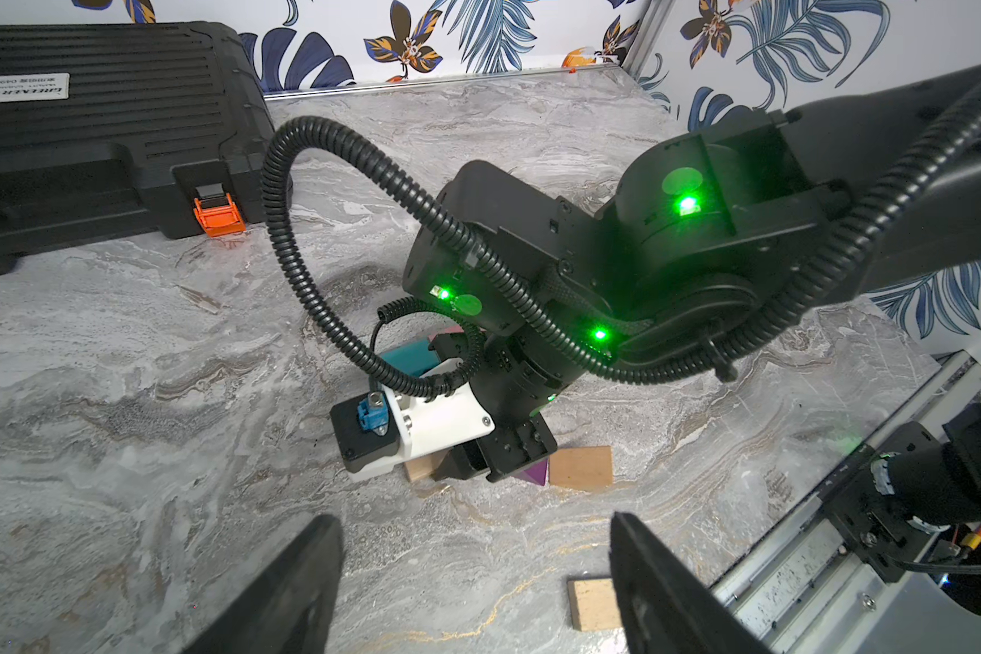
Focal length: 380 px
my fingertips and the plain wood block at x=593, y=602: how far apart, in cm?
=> 26.7
